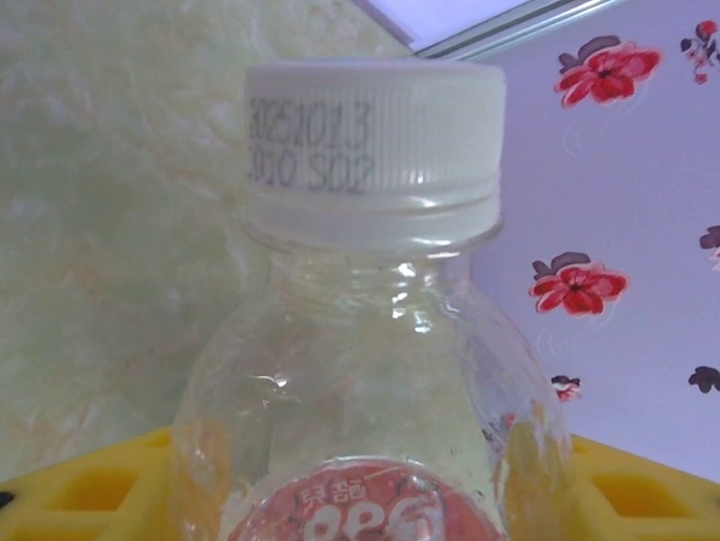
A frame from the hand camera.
Could you check if the point at (180,16) is closer to the camera than 8 inches?
[A] No
[B] Yes
[A]
How far does the camera sit from the point at (668,68)?
[A] 22.5 inches
[B] 11.3 inches
[C] 45.1 inches
[A]
What is the depth value of the point at (674,192)?
[A] 47.4 inches
[B] 22.6 inches
[B]
What's the camera's distance to the point at (423,35)?
[A] 25.6 inches
[B] 16.4 inches
[A]
How far away from the viewer does the point at (125,423) sit?
[A] 42.2 inches
[B] 19.2 inches
[C] 4.0 inches
[D] 8.8 inches
[D]
For the log: distance between the point at (125,423) and the point at (74,134)?
[A] 8.2 inches
[B] 5.5 inches
[C] 3.7 inches
[D] 2.5 inches
[B]
From where this photo was taken, how far away is the point at (74,134)?
[A] 4.1 inches
[B] 13.0 inches
[C] 6.0 inches
[D] 8.9 inches
[D]
